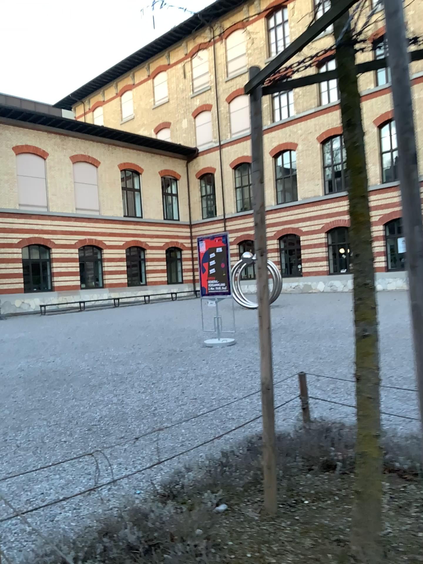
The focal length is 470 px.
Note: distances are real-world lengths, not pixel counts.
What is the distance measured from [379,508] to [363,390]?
0.60 m

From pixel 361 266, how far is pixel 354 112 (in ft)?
2.32

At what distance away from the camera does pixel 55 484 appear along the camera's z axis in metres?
3.51

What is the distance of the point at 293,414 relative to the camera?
415 cm

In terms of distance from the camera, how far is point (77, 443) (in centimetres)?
443

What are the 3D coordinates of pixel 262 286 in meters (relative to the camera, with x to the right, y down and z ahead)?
(0.28, 0.06, 2.55)

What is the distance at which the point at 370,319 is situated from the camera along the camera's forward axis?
6.76 ft

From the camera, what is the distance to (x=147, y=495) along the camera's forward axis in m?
2.87

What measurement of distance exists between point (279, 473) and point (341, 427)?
0.67m

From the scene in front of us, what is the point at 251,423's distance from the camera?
4199mm

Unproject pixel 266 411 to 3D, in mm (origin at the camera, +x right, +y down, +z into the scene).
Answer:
(328, 796, 2738)

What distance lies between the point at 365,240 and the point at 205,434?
297 centimetres

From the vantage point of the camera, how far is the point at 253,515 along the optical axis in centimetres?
262

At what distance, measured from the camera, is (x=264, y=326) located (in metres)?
2.65

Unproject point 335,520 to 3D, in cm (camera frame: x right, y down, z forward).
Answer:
(69, 135, 260)

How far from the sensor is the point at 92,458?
408 cm
